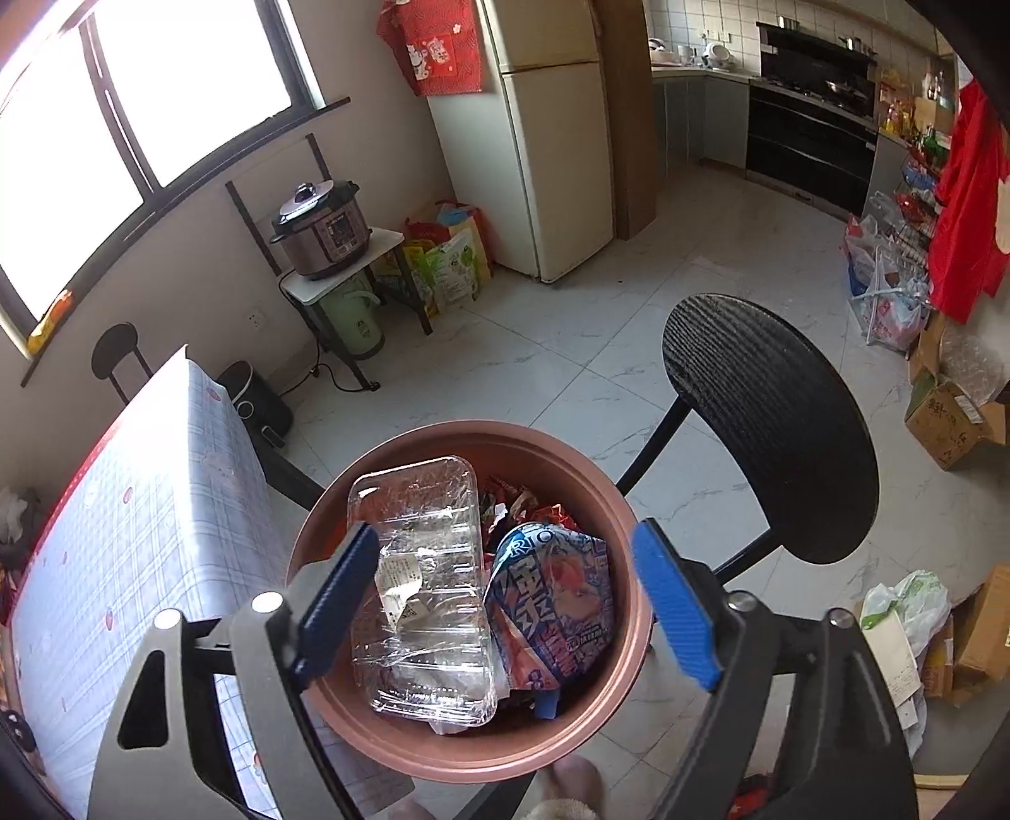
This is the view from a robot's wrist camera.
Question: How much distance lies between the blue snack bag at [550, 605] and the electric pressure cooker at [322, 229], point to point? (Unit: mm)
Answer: 1104 mm

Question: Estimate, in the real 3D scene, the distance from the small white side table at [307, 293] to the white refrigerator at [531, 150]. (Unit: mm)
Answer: 841 mm

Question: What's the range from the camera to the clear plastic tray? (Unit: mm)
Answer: 242 mm

